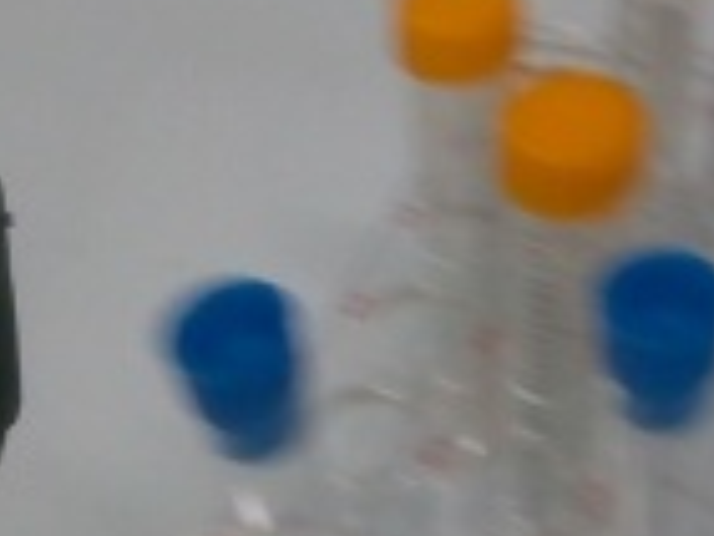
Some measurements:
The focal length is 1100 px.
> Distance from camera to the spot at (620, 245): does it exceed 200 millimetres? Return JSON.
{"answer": false}
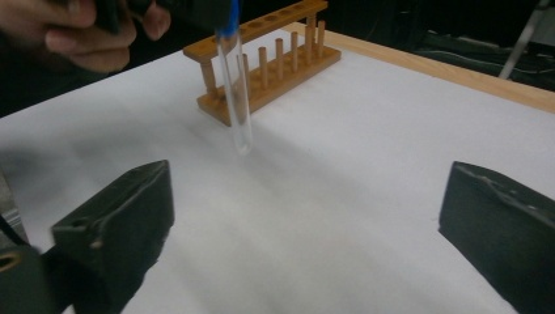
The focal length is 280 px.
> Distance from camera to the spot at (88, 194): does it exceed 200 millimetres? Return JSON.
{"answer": true}
